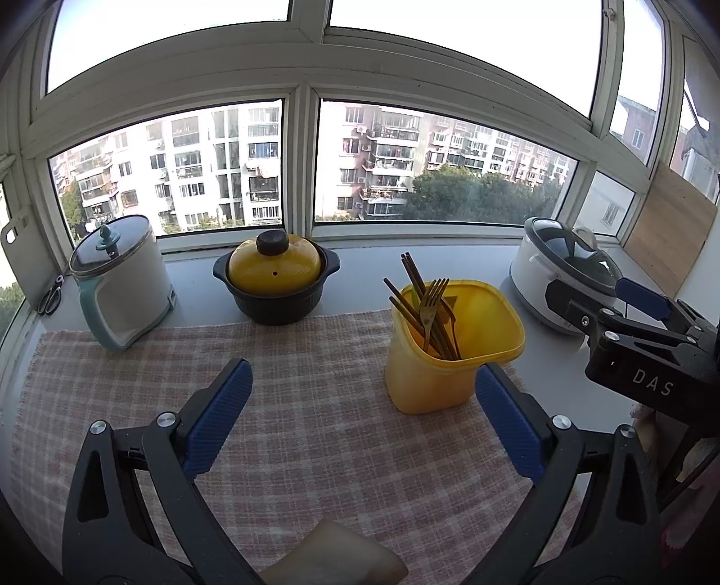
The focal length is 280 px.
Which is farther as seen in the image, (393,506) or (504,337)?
(504,337)

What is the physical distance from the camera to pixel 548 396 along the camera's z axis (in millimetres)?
348

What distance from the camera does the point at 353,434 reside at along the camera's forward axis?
0.980 ft

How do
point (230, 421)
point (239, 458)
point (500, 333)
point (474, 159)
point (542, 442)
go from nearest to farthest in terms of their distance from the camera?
point (542, 442), point (230, 421), point (239, 458), point (500, 333), point (474, 159)

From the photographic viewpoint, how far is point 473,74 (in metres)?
0.39

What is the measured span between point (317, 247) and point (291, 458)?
1.063 feet

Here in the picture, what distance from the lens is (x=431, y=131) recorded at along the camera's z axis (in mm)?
530

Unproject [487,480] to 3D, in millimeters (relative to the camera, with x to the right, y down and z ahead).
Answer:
(156, 242, 252)

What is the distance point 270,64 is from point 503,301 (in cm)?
49.1

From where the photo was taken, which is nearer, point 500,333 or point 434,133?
point 500,333

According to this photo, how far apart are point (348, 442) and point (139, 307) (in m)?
0.36

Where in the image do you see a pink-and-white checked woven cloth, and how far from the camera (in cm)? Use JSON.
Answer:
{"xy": [315, 405], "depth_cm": 32.3}

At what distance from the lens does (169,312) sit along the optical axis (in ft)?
1.32

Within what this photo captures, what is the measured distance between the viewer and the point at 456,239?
0.69 meters

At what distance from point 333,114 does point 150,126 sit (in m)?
0.38

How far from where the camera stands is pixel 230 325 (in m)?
0.40

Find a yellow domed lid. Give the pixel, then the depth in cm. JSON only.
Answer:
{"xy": [277, 277], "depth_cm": 36.8}

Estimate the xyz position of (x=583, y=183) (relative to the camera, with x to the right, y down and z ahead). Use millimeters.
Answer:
(754, -339, 665)

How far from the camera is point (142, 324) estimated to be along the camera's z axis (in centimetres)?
34.0

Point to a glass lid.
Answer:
(92, 250)
